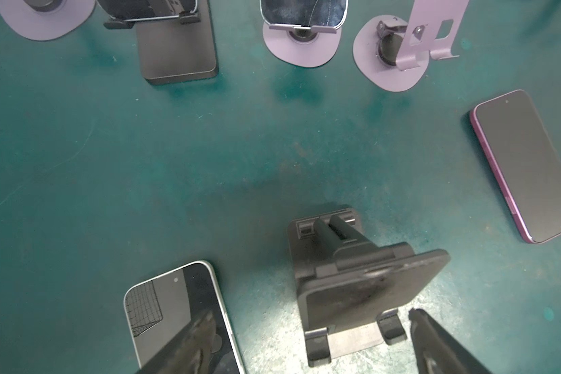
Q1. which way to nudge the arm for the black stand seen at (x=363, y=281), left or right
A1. Right.

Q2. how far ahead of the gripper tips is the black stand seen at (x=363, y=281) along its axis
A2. 0.3 in.

